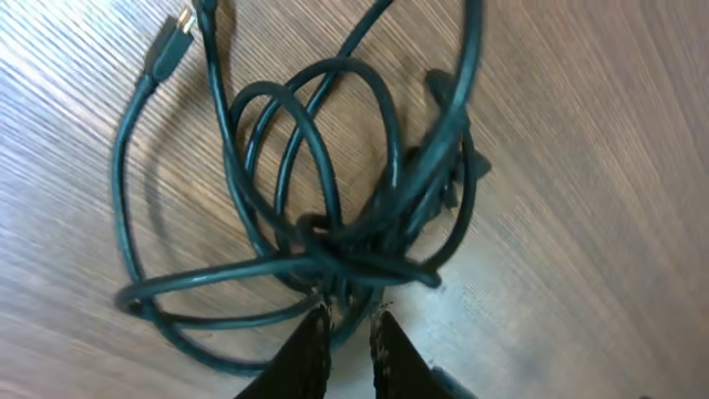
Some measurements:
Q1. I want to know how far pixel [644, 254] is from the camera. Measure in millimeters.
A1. About 313 mm from the camera.

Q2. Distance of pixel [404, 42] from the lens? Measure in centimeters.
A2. 19.5 cm, roughly.

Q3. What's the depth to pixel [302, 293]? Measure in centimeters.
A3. It's roughly 21.2 cm from the lens.

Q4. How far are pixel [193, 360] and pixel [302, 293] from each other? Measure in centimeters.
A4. Just about 7.0 cm.

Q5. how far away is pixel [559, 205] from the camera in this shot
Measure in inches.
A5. That's 10.4 in.

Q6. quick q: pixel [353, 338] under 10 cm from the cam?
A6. no

